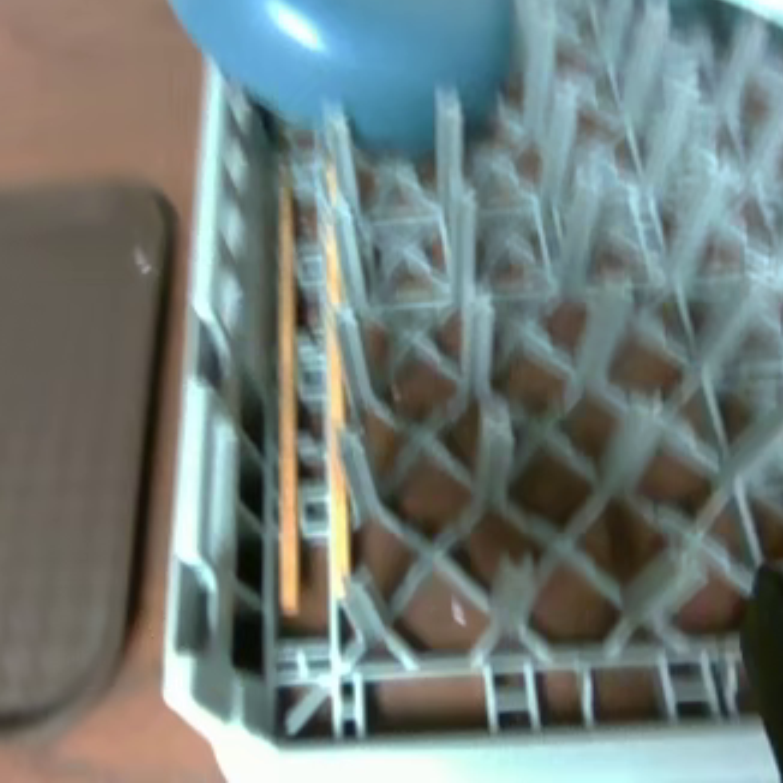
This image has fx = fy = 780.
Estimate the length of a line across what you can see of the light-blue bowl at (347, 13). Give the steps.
Actual span ≈ 16.7 cm
Edge pixels: (190, 36), (512, 36)
Span in pixels = 512 - 190 = 322 px
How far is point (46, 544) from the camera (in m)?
0.365
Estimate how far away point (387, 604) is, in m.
0.327
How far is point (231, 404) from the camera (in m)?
0.315
